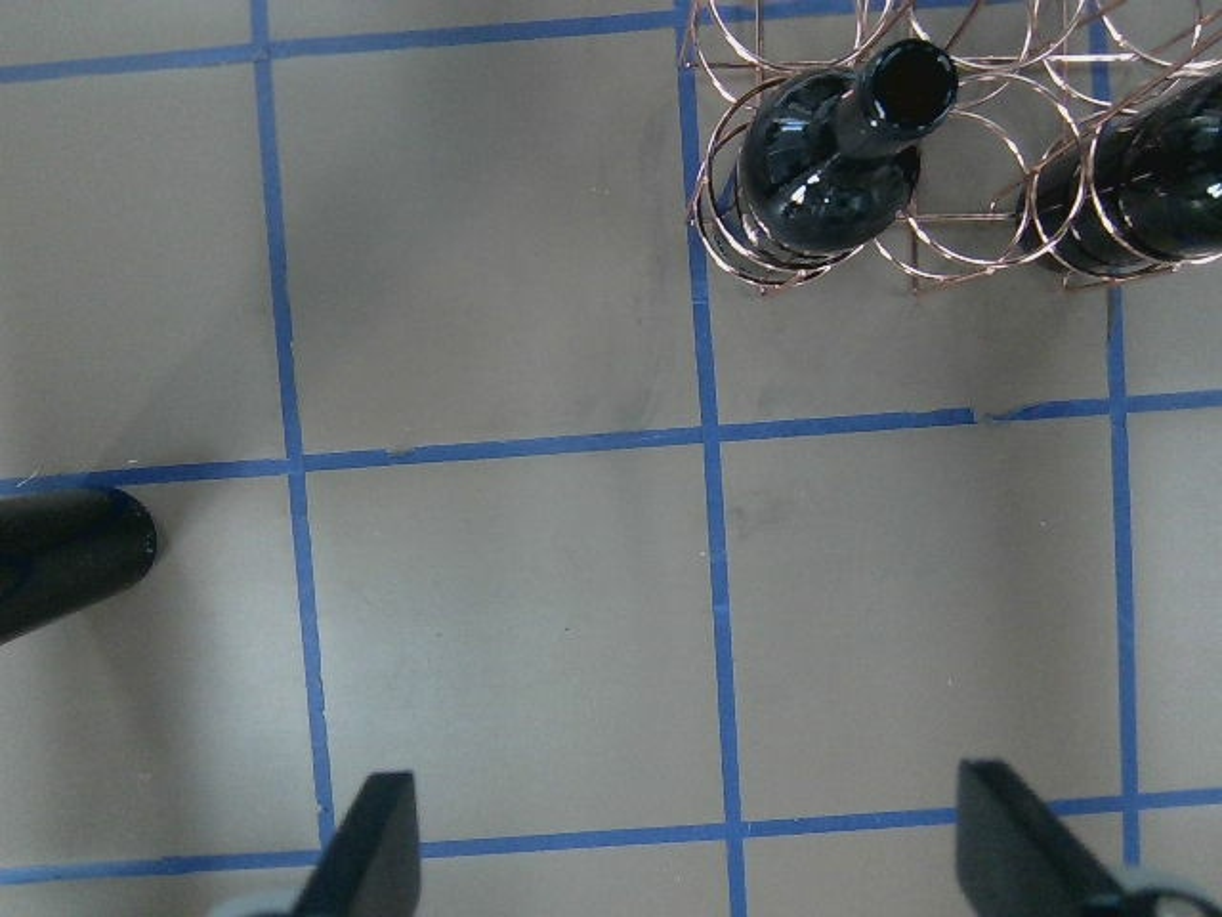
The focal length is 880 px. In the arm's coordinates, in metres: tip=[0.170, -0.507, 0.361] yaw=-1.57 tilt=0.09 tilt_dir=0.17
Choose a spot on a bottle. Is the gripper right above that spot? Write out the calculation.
Bottle: pixel (829, 161)
Going straight down, the gripper lands at: (647, 555)
Error right in the image ≈ 0.065 m
Error up in the image ≈ 0.167 m
Image right, in the arm's axes = (cos(yaw), sin(yaw)) = (cos(-1.57), sin(-1.57)) = (0.001, -1.000)
Image up, in the arm's axes = (-sin(yaw), cos(yaw)) = (1.000, 0.001)
Move = error right × image right + error up × image up = 0.065 × (0.001, -1.000) + 0.167 × (1.000, 0.001) = (0.167, -0.065) m
Target = tip + move = (0.170, -0.507) + (0.167, -0.065) = (0.337, -0.572) m
Distance to move = √(0.167² + (-0.065)²) = 0.179 m
Lined up (within 0.02 m)? 0.179 ≥ 0.02, so no
